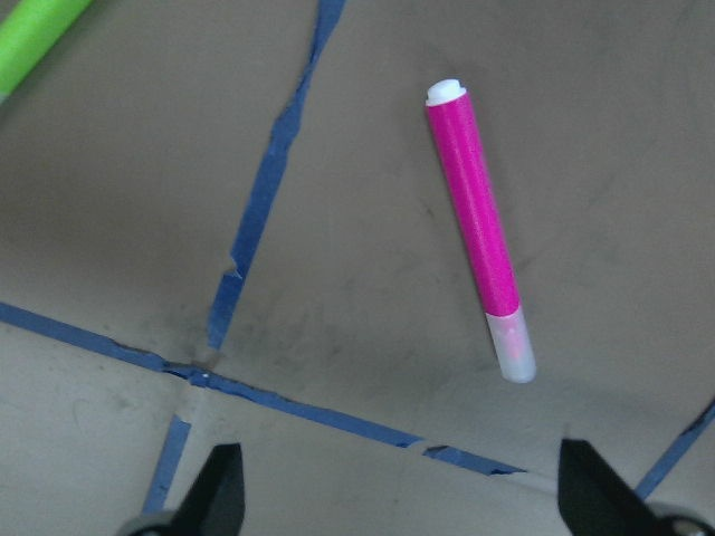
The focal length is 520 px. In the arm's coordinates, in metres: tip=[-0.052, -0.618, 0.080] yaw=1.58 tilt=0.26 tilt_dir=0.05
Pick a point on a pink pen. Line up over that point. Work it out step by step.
Pink pen: pixel (450, 112)
Going straight down, the gripper lands at: (384, 336)
Error right in the picture ≈ 0.023 m
Error up in the picture ≈ 0.098 m
Picture right, in the arm's axes = (cos(yaw), sin(yaw)) = (cos(1.58), sin(1.58)) = (-0.009, 1.000)
Picture up, in the arm's axes = (-sin(yaw), cos(yaw)) = (-1.000, -0.009)
Move = error right × picture right + error up × picture up = 0.023 × (-0.009, 1.000) + 0.098 × (-1.000, -0.009) = (-0.098, 0.022) m
Goal = tip + move = (-0.052, -0.618) + (-0.098, 0.022) = (-0.150, -0.596) m
Distance to move = √((-0.098)² + 0.022²) = 0.100 m
Already lined up (within 0.02 m)? 0.100 ≥ 0.02, so no
